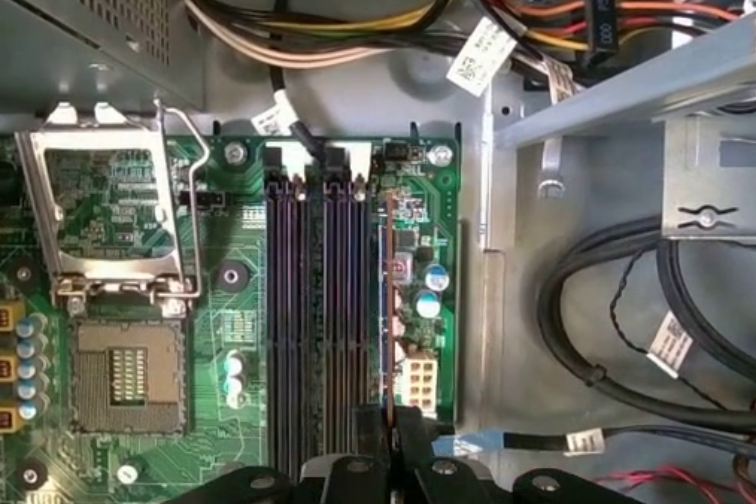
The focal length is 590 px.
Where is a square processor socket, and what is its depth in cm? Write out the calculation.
Position in the image: (127, 378)
Edges: (73, 377), (182, 377)
Size in the image = 182 - 73 = 109 px
Real size ~ 4.0 cm
Depth = focal length * real size / size in the image = 590 * 4.0 / 109 = 21.7 cm
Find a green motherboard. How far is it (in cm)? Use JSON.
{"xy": [230, 327], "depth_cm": 21.3}
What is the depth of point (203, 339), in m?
0.213
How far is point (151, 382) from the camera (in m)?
0.212
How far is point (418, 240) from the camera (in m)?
0.210
